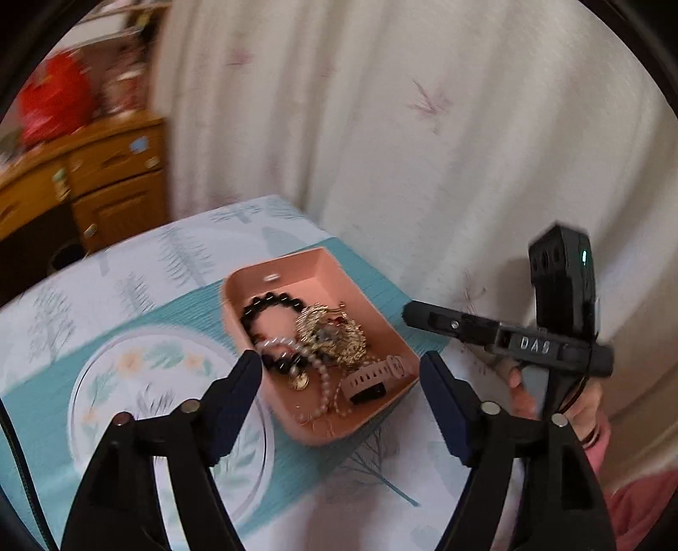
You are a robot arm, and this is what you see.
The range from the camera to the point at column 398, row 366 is 8.5 in.
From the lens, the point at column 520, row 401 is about 6.2 in away.
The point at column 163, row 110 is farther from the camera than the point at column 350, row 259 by 7.0 in.
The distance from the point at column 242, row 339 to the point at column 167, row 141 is 32.1 in.
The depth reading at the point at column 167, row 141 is 24.5 in.
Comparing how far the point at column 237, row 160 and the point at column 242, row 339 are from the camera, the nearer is the point at column 242, row 339.
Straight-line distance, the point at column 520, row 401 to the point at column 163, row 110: 42.4 in.
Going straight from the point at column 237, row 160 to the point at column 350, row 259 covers 15.2 in.
